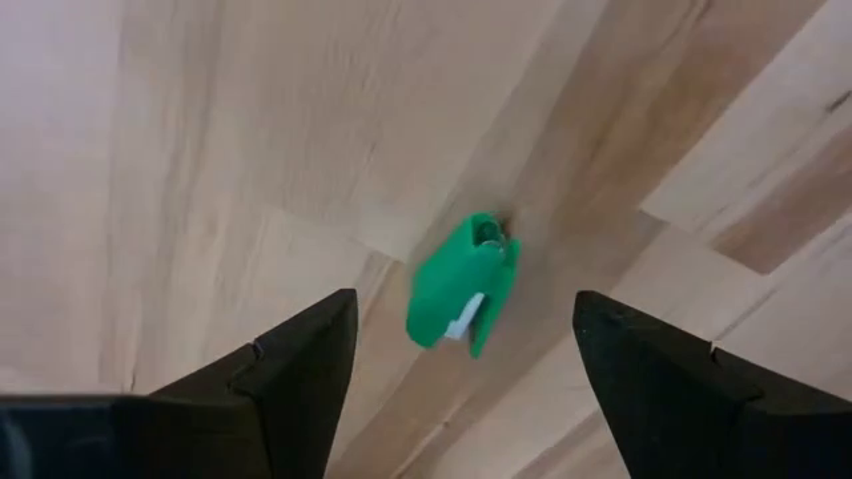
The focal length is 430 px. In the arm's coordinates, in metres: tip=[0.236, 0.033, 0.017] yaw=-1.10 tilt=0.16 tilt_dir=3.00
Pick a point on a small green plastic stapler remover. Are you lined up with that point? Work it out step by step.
Small green plastic stapler remover: at (462, 286)
Spot straight below the gripper: (469, 307)
Gap right in the image ≈ -0.002 m
Gap up in the image ≈ 0.007 m
Image right, in the arm's axes = (cos(yaw), sin(yaw)) = (cos(-1.10), sin(-1.10)) = (0.454, -0.891)
Image up, in the arm's axes = (-sin(yaw), cos(yaw)) = (0.891, 0.454)
Move = gap right * image right + gap up * image up = -0.002 * (0.454, -0.891) + 0.007 * (0.891, 0.454) = (0.005, 0.005) m
Goal = tip + move = (0.236, 0.033) + (0.005, 0.005) = (0.241, 0.038) m
Length of the move = sqrt(0.005^2 + 0.005^2) = 0.007 m
Lined up (within 0.02 m)? 0.007 < 0.02, so yes
